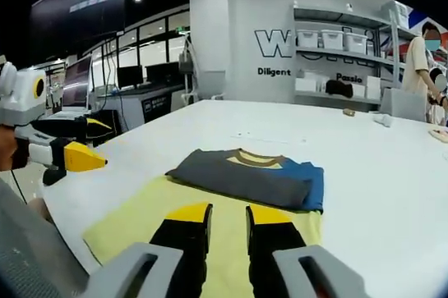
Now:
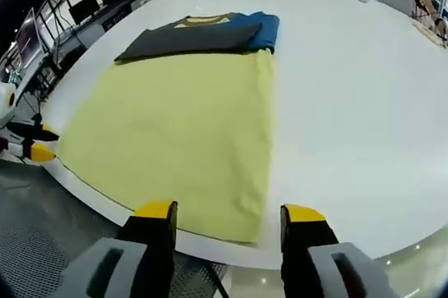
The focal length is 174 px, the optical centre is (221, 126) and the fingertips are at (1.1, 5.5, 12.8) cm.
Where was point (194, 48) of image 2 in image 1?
[250, 198]
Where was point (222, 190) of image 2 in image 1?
out of view
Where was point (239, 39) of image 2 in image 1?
[294, 199]
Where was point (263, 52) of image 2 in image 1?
[314, 213]
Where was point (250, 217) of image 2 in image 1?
out of view
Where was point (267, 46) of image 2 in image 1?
[318, 208]
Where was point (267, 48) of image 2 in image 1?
[317, 210]
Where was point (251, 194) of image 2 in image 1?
out of view
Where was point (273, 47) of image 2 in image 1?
[322, 208]
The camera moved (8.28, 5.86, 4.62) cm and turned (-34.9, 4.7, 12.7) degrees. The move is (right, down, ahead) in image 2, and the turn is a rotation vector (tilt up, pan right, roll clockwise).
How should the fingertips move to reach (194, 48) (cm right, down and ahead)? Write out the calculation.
Match in image 1: (250, 198)
Lens distortion: too large to triangulate
Estimated depth ~ 27.2 cm
Right of the camera ~ -4.6 cm
Down from the camera ~ -13.3 cm
From the fingertips = (right, down, depth) - fingertips = (-4.6, -13.3, 27.2) - (1.1, 5.5, 12.8) = (-5.7, -18.8, 14.4) cm
Between the fingers? no
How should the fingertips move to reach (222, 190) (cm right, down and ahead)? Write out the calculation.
Match in image 1: out of view, so can't triangulate
Estimated depth ~ 14.3 cm
Right of the camera ~ 0.1 cm
Down from the camera ~ 5.5 cm
From the fingertips = (right, down, depth) - fingertips = (0.1, 5.5, 14.3) - (1.1, 5.5, 12.8) = (-1.0, 0.0, 1.5) cm
Between the fingers? no
